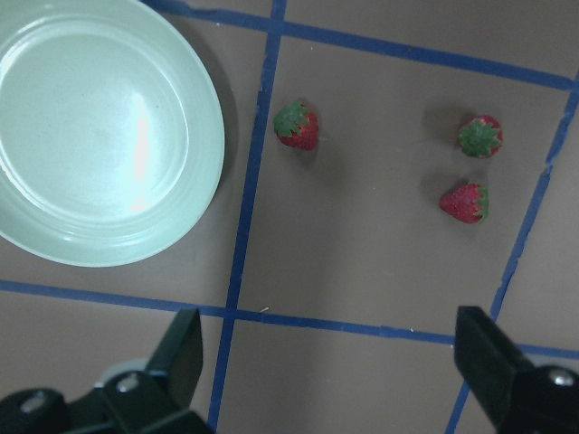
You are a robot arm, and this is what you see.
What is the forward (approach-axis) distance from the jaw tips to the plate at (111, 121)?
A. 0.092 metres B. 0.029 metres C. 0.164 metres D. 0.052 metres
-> C
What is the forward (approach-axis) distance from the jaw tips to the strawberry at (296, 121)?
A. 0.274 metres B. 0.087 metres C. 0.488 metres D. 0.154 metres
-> D
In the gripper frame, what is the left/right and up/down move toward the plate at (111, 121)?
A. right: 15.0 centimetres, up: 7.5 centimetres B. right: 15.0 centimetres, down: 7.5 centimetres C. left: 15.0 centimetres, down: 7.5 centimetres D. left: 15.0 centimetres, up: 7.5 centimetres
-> D
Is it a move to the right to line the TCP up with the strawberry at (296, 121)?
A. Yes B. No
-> B
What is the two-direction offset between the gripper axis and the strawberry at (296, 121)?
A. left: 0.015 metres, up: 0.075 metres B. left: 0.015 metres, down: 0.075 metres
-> A
